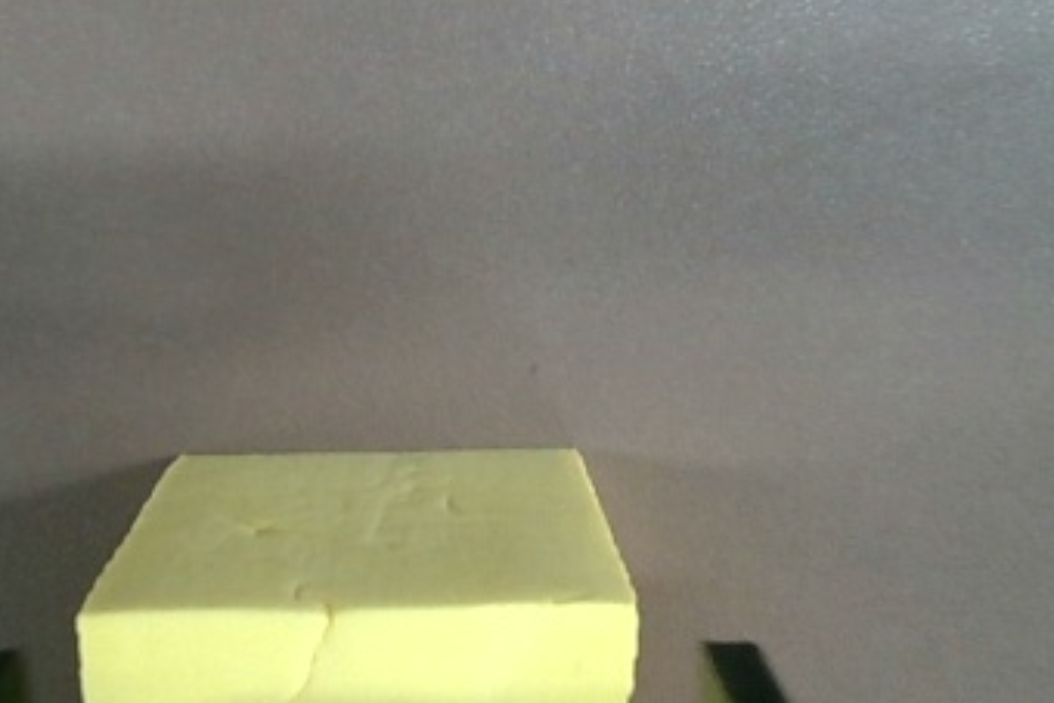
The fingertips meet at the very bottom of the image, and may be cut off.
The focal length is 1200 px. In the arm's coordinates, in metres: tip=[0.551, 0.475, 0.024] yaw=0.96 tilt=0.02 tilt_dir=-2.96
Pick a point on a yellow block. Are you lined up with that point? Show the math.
Yellow block: at (358, 664)
Spot straight below the gripper: (365, 673)
Offset right in the image: about 0.002 m
Offset up in the image: about 0.018 m
Image right, in the arm's axes = (cos(yaw), sin(yaw)) = (cos(0.96), sin(0.96)) = (0.574, 0.819)
Image up, in the arm's axes = (-sin(yaw), cos(yaw)) = (-0.819, 0.574)
Move = offset right * image right + offset up * image up = 0.002 * (0.574, 0.819) + 0.018 * (-0.819, 0.574) = (-0.014, 0.012) m
New position = tip + move = (0.551, 0.475) + (-0.014, 0.012) = (0.537, 0.487) m
Distance to move = sqrt((-0.014)^2 + 0.012^2) = 0.018 m
Lined up (within 0.02 m)? 0.018 < 0.02, so yes
